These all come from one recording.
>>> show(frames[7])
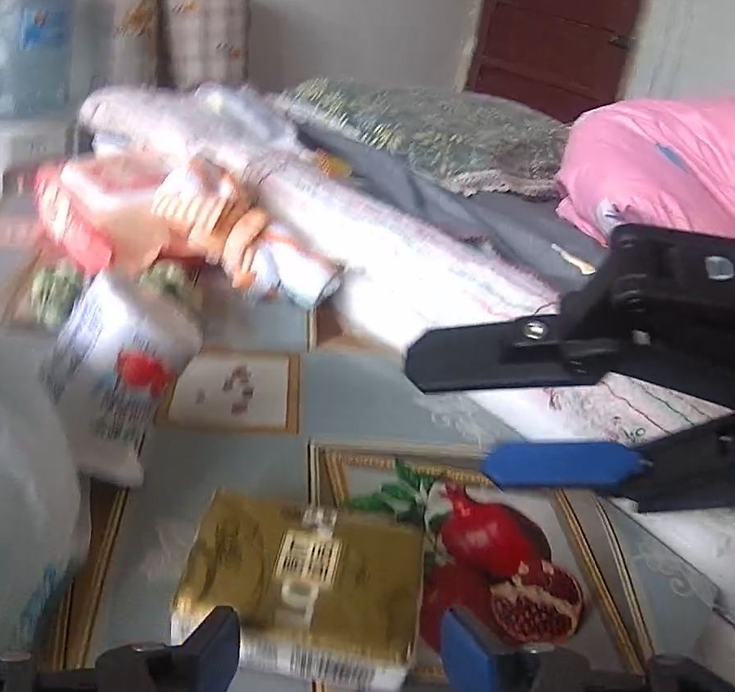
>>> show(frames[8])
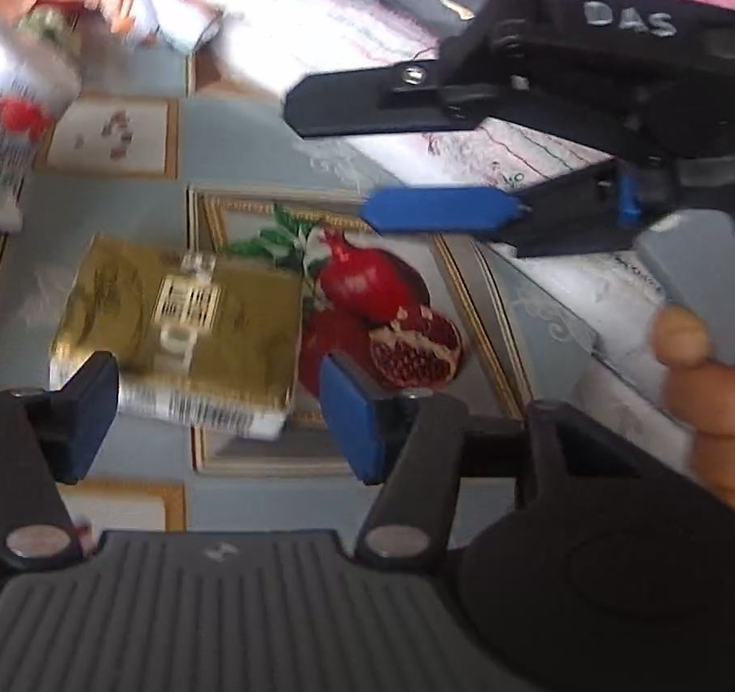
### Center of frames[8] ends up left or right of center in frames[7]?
Right

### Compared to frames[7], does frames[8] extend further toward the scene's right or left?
Right

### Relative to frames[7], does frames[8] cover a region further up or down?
Down

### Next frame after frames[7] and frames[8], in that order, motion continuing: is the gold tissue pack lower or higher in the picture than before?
Higher

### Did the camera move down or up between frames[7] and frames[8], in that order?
Down

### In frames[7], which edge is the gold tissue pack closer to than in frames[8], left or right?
Right

